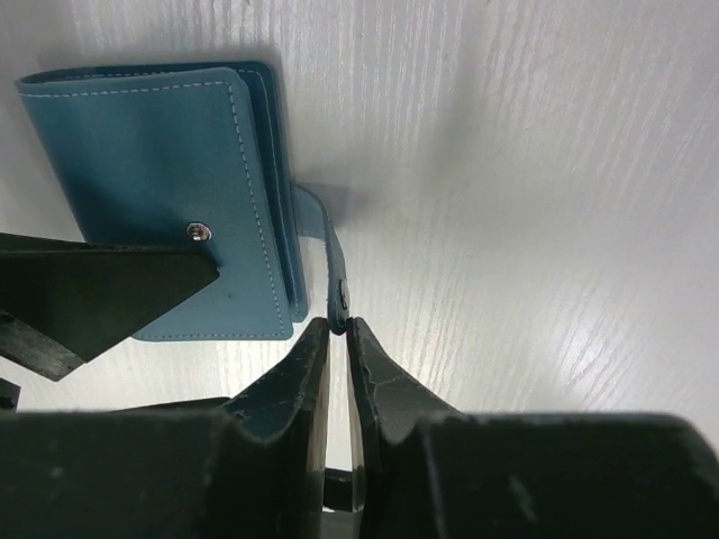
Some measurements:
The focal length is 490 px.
Which is the far one, the surface at 488,280 or the surface at 677,107?
surface at 488,280
Estimate the real-world distance between the surface at 190,108 and the surface at 585,37. In centimeters, please. Round it.
11
Is the surface at 294,377 nearer the camera than the surface at 190,108 is? (yes/no)
Yes
What is the direct line distance between the surface at 301,421 and the surface at 488,280? In centimeters, please. Round it.
12
distance from camera to the surface at 345,436? In centimeters, please. Round it.
25
